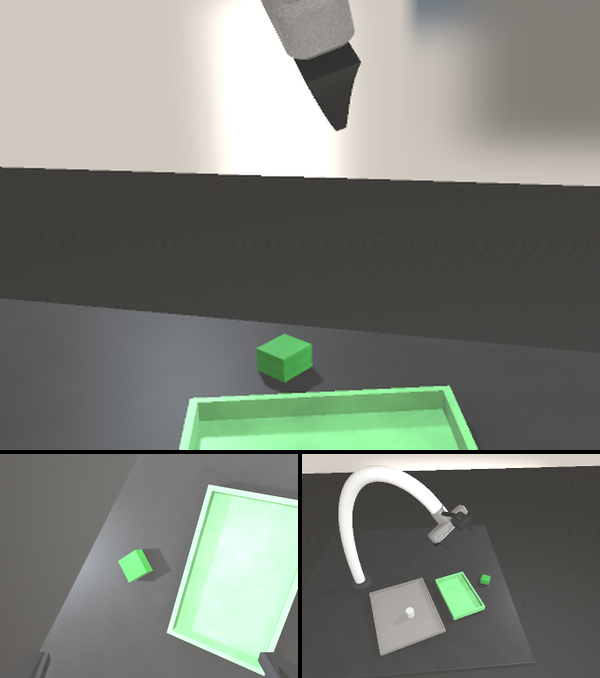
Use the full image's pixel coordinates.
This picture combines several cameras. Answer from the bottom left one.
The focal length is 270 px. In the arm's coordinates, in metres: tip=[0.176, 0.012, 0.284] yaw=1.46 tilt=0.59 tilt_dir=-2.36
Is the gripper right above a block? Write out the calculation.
Block: pixel (135, 565)
Where the gripper would land: (235, 576)
Offset right in the image: about -0.144 m
Offset up in the image: about 0.011 m
Image right, in the arm's axes = (cos(yaw), sin(yaw)) = (cos(1.46), sin(1.46)) = (0.111, 0.994)
Image up, in the arm's axes = (-sin(yaw), cos(yaw)) = (-0.994, 0.111)
Move = offset right * image right + offset up * image up = -0.144 * (0.111, 0.994) + 0.011 * (-0.994, 0.111) = (-0.027, -0.142) m
Target = tip + move = (0.176, 0.012) + (-0.027, -0.142) = (0.149, -0.130) m
Distance to move = sqrt((-0.027)^2 + (-0.142)^2) = 0.145 m
Lined up (within 0.02 m)? 0.145 >= 0.02, so no
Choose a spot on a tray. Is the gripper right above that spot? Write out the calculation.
Tray: pixel (239, 575)
Where the gripper would land: (235, 576)
Offset right in the image: about 0.005 m
Offset up in the image: about 0.002 m
Image right, in the arm's axes = (cos(yaw), sin(yaw)) = (cos(1.46), sin(1.46)) = (0.111, 0.994)
Image up, in the arm's axes = (-sin(yaw), cos(yaw)) = (-0.994, 0.111)
Move = offset right * image right + offset up * image up = 0.005 * (0.111, 0.994) + 0.002 * (-0.994, 0.111) = (-0.001, 0.005) m
Target = tip + move = (0.176, 0.012) + (-0.001, 0.005) = (0.175, 0.017) m
Distance to move = sqrt((-0.001)^2 + 0.005^2) = 0.005 m
Lined up (within 0.02 m)? 0.005 < 0.02, so yes
